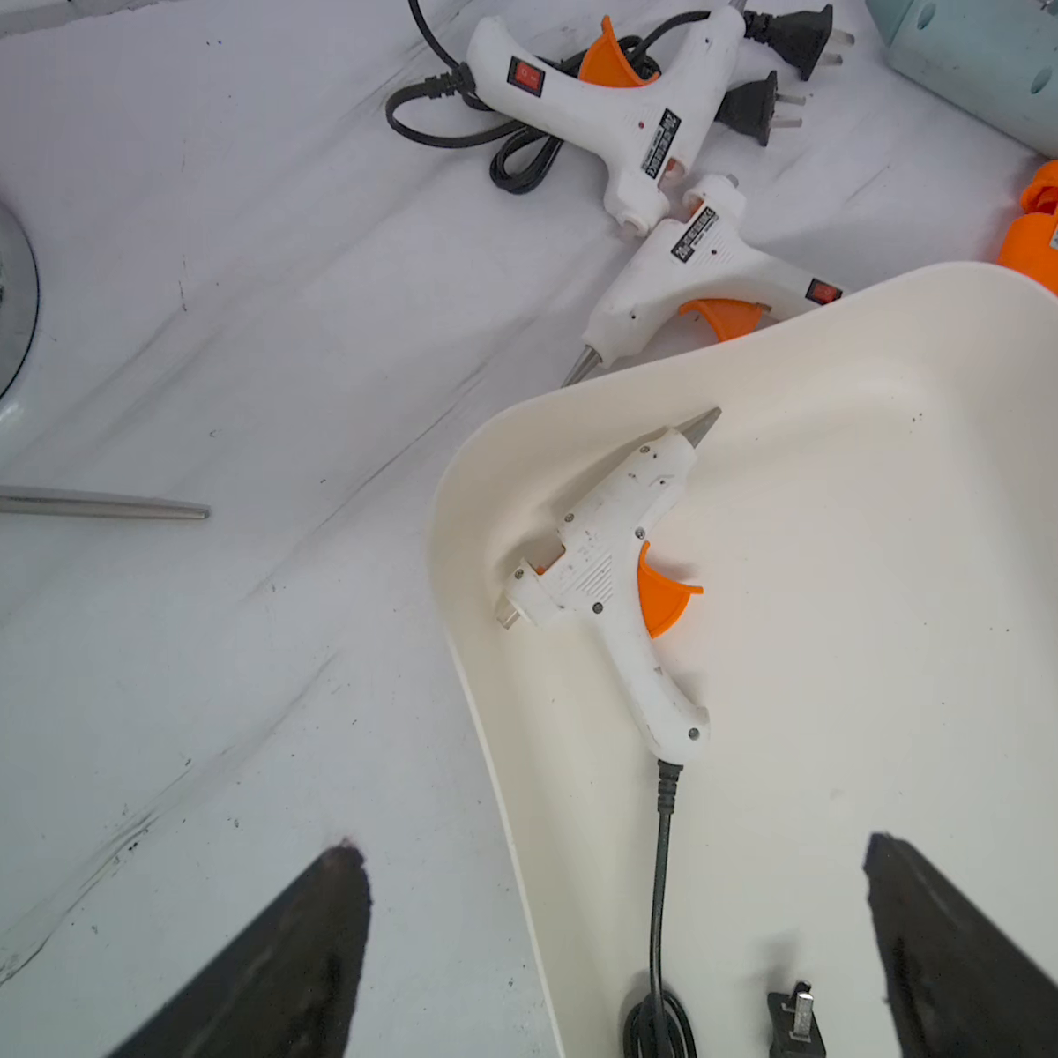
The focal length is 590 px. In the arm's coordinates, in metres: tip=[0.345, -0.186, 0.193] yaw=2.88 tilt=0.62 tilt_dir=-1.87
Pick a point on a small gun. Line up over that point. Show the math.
Small gun: pixel (606, 559)
Spot straight below the gripper: (586, 712)
Offset right in the image ≈ 0.008 m
Offset up in the image ≈ 0.062 m
Image right, in the arm's axes = (cos(yaw), sin(yaw)) = (cos(2.88), sin(2.88)) = (-0.966, 0.259)
Image up, in the arm's axes = (-sin(yaw), cos(yaw)) = (-0.259, -0.966)
Move = offset right · image right + offset up · image up = 0.008 · (-0.966, 0.259) + 0.062 · (-0.259, -0.966) = (-0.024, -0.058) m
New position = tip + move = (0.345, -0.186) + (-0.024, -0.058) = (0.321, -0.244) m
Distance to move = √((-0.024)² + (-0.058)²) = 0.063 m
Already lined up (within 0.02 m)? 0.063 ≥ 0.02, so no
